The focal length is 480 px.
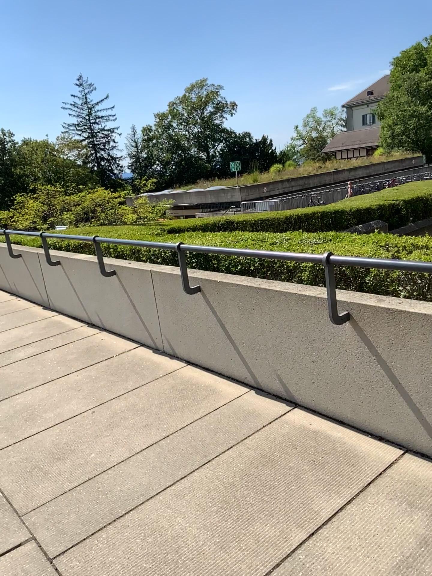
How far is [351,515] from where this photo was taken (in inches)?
83.0

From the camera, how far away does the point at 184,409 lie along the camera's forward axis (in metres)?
3.21

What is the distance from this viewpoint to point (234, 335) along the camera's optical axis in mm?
3461

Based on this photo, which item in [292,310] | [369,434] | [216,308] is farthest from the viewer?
[216,308]

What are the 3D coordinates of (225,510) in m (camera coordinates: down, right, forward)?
(1.07, 0.05, 2.23)

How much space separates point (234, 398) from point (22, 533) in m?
1.51

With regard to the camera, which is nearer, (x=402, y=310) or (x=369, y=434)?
(x=402, y=310)

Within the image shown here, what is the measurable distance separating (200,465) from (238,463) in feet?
0.68

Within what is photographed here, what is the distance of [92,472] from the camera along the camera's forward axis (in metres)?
2.64

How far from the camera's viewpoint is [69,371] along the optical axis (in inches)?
159

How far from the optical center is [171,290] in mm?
3971

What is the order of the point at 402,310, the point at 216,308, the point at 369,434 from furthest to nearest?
the point at 216,308 > the point at 369,434 > the point at 402,310

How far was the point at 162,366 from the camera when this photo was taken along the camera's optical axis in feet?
13.1

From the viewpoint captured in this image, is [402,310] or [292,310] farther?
[292,310]

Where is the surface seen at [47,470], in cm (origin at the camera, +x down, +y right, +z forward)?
(106, -95, 270)

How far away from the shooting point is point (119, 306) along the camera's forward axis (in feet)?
15.5

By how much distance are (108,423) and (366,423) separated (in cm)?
163

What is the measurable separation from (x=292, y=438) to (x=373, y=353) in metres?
0.67

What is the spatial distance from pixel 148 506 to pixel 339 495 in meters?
0.91

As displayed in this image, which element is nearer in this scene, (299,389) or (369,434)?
(369,434)

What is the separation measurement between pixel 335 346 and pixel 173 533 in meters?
1.32

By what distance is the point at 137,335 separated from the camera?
4.57 m

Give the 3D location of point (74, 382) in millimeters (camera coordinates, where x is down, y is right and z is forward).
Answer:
(803, -1121, 3812)
